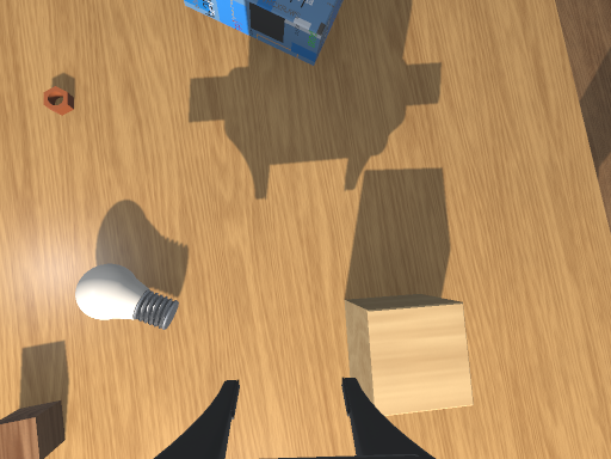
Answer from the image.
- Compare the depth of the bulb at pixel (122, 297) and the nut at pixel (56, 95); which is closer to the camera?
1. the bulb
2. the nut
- 1. the bulb
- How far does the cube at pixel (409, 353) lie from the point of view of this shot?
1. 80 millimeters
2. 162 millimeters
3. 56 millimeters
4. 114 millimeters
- 2. 162 millimeters
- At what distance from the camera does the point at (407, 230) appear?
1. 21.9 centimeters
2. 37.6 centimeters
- 1. 21.9 centimeters
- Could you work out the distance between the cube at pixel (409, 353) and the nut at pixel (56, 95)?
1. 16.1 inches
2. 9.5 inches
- 2. 9.5 inches
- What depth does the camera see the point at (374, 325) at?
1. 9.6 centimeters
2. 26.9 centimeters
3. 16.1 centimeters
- 3. 16.1 centimeters
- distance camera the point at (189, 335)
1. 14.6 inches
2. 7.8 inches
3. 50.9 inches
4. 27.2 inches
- 2. 7.8 inches
